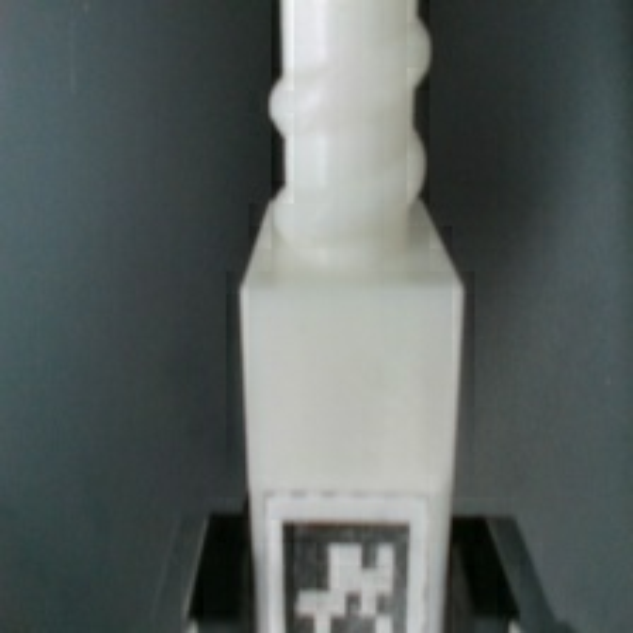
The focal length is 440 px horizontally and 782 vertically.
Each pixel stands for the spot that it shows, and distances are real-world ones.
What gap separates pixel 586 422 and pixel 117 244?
0.13 m

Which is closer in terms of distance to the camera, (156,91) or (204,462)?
(156,91)

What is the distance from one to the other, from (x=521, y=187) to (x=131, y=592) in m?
0.13

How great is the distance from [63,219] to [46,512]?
5.6 centimetres

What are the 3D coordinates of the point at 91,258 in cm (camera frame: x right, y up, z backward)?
(-6.1, 0.8, -12.0)

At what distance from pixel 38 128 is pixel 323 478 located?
94 millimetres

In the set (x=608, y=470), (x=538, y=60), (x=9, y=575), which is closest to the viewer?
(x=538, y=60)

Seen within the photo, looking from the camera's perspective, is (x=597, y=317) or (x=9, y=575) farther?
(x=9, y=575)

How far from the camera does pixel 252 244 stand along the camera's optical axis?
0.12m

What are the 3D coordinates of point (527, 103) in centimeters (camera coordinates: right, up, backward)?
(4.8, 2.7, -10.5)

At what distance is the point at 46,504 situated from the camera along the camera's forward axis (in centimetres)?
13.9

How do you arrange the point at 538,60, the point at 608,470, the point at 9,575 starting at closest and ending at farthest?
the point at 538,60, the point at 608,470, the point at 9,575

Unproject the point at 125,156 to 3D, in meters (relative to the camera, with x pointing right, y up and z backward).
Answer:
(-0.050, 0.022, -0.114)

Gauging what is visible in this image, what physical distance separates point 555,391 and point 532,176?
34mm

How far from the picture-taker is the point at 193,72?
108mm

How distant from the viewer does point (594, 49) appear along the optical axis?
0.10 meters

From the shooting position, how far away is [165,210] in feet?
0.38

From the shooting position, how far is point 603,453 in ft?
0.40

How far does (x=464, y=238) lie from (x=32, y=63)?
0.362 ft

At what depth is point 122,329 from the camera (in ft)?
0.41

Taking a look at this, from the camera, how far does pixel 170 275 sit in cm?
12.0

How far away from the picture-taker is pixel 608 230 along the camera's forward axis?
11.0 centimetres
